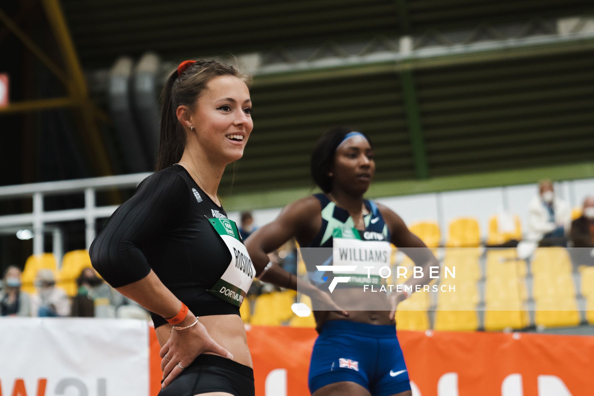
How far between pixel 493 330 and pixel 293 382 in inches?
311

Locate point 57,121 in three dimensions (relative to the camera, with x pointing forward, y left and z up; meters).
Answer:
(29.77, 5.40, 1.73)

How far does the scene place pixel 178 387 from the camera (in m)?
3.83

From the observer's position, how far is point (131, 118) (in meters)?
27.8

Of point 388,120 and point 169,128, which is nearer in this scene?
point 169,128

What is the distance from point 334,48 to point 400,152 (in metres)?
3.54

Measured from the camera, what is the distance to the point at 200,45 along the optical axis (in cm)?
2908

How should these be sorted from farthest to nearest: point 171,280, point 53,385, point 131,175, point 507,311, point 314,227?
point 131,175
point 507,311
point 53,385
point 314,227
point 171,280

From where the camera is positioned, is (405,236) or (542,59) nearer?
(405,236)

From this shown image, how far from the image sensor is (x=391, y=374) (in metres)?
6.25

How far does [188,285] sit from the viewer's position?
396 centimetres

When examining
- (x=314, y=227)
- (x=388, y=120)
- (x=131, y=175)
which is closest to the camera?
(x=314, y=227)

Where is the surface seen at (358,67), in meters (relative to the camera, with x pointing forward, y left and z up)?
(27.16, -1.27, 2.68)

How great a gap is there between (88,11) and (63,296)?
44.7ft

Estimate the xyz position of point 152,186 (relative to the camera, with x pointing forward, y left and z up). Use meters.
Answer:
(3.79, 0.41, 0.03)

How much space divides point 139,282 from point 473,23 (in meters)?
24.0

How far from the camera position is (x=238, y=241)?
14.2 feet

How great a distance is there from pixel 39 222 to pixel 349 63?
707 centimetres

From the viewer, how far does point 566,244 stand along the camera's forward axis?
16.5 metres

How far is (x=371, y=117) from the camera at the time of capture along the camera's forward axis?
29.2 metres

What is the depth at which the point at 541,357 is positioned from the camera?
28.0 ft

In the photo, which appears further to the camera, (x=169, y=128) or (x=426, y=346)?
(x=426, y=346)

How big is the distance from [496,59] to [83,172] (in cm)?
981
